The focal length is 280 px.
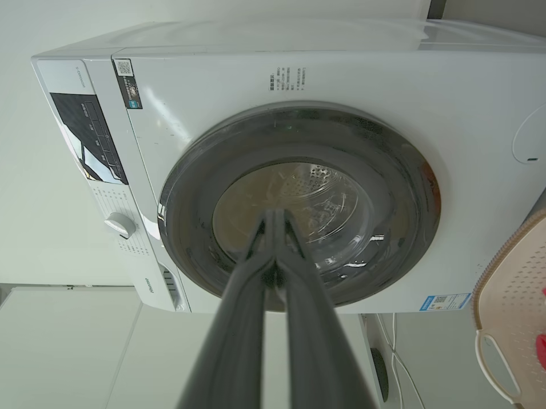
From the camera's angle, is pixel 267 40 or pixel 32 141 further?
pixel 32 141

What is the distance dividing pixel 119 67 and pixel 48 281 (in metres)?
1.655

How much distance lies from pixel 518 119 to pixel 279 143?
36.4cm

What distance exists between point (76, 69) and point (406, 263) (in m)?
0.639

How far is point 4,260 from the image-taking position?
4.653 feet

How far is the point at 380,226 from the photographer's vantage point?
0.532m

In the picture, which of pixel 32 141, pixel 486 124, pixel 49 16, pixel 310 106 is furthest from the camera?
pixel 32 141

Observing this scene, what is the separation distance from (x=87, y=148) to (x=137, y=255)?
0.822 ft

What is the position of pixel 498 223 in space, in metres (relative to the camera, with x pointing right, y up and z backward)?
(0.443, -0.038, -0.548)

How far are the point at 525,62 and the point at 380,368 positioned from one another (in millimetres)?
1373

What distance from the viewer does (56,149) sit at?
3.441 feet

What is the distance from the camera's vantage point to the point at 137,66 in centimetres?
36.7

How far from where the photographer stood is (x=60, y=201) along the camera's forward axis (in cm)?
119.2

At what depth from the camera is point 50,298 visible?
58.20 inches

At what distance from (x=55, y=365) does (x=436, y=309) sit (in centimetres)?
150.3

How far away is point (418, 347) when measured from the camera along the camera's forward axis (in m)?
1.030

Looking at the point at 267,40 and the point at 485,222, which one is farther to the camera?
the point at 485,222

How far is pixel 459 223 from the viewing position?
0.545 metres

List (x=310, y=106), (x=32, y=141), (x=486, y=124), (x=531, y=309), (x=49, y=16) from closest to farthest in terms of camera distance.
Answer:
(x=310, y=106)
(x=486, y=124)
(x=531, y=309)
(x=49, y=16)
(x=32, y=141)

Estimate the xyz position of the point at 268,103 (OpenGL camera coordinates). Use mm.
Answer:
(-6, 143, -396)

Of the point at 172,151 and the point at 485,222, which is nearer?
the point at 172,151

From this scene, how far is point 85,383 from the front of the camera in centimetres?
112.9

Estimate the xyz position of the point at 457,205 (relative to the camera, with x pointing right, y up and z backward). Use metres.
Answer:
(0.338, -0.001, -0.516)
